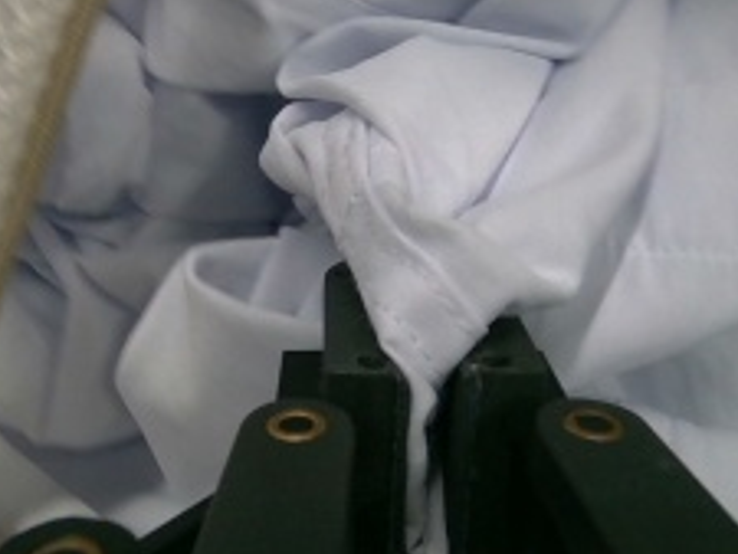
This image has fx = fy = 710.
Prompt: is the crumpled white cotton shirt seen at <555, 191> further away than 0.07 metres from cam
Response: yes

